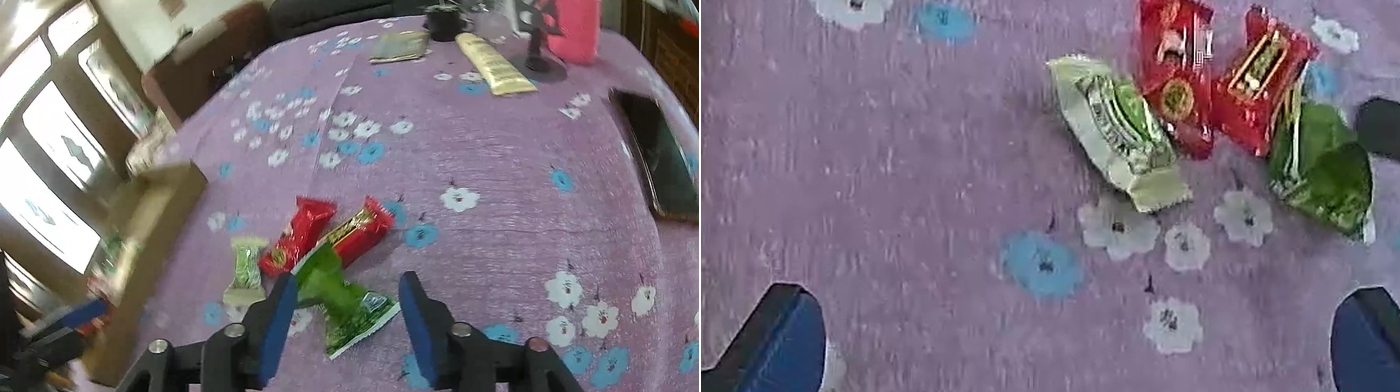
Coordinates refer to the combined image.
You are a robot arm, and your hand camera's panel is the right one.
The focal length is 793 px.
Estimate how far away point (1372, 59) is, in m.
0.362
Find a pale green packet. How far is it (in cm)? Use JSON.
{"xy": [1118, 120], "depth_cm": 24.6}
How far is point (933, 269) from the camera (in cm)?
19.9
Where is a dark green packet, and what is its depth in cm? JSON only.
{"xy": [1323, 167], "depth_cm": 26.4}
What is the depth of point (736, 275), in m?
0.173
